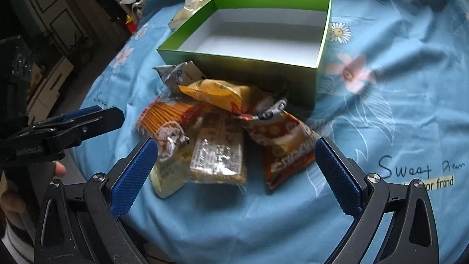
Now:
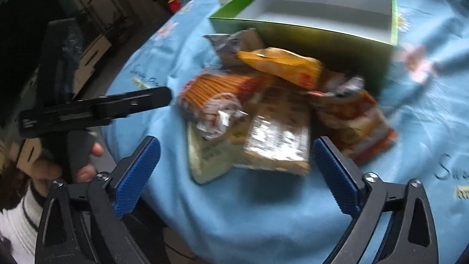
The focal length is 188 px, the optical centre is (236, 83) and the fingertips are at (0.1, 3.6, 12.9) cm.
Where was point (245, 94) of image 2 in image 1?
[187, 122]
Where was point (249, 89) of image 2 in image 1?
[189, 118]
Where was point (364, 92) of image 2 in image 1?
[286, 113]
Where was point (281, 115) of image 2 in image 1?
[219, 136]
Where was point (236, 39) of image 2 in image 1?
[179, 71]
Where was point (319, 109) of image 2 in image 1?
[248, 130]
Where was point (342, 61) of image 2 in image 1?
[276, 82]
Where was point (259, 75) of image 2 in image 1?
[199, 103]
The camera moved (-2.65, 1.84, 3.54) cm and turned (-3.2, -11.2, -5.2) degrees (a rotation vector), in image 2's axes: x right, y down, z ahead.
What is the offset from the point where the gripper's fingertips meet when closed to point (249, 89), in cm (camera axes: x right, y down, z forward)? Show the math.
In image 1: (189, 118)
Lens distortion: too large to triangulate
Depth by eye ~ 18.4 cm
Right of the camera = (x - centre x) * depth / focal length = (249 - 236) * 18.4 / 188 = 1.3 cm
Down from the camera = (y - centre y) * depth / focal length = (89 - 83) * 18.4 / 188 = 0.6 cm
From the fingertips = (right, down, depth) - fingertips = (1.3, 0.6, 18.4) - (0.1, 3.6, 12.9) = (1.2, -3.0, 5.5) cm
Is that point where the fingertips would close? no
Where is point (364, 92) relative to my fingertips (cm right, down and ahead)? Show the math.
In image 1: (286, 113)
Lens distortion: too large to triangulate
Depth by eye ~ 13.1 cm
Right of the camera ~ 10.8 cm
Down from the camera ~ 0.7 cm
From the fingertips = (right, down, depth) - fingertips = (10.8, 0.7, 13.1) - (0.1, 3.6, 12.9) = (10.7, -2.9, 0.2) cm
Is that point where the fingertips would close? no
